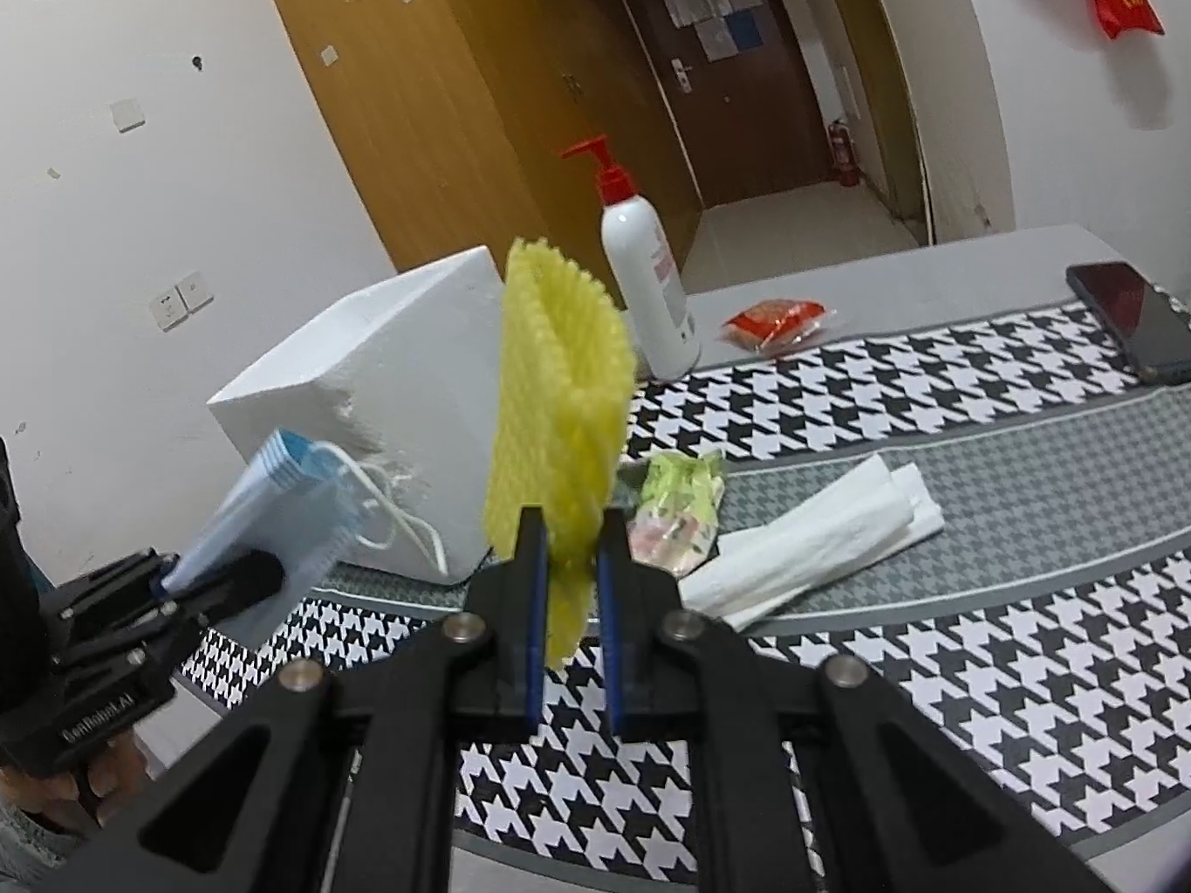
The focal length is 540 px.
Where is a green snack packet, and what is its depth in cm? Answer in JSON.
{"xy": [674, 516], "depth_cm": 25.8}
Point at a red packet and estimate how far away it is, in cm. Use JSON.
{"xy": [779, 324], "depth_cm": 39.3}
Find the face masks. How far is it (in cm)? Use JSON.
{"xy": [264, 525], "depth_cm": 16.3}
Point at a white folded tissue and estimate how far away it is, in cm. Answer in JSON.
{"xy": [814, 551], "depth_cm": 21.2}
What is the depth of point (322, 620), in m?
0.333
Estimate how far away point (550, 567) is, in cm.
11.2
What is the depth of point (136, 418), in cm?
90.4
